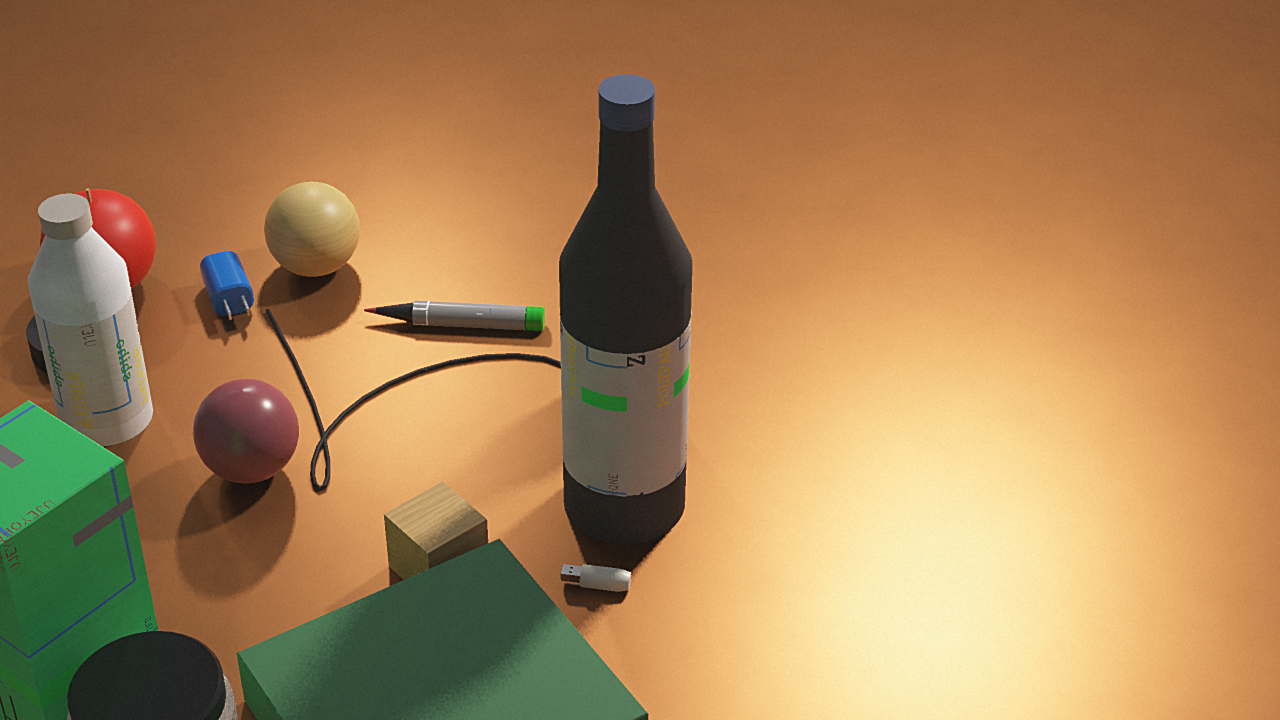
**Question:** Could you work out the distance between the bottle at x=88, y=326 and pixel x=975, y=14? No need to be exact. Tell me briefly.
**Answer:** The distance from the bottle at x=88, y=326 to pixel x=975, y=14 is 0.8 meters.

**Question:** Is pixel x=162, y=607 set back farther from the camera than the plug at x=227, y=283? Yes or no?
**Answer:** no

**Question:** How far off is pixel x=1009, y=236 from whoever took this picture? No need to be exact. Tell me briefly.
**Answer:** The camera sees pixel x=1009, y=236 at a depth of 1.5 meters.

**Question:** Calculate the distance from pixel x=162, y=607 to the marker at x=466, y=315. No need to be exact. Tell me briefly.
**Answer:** Pixel x=162, y=607 and the marker at x=466, y=315 sit about 0.3 meters from each other.

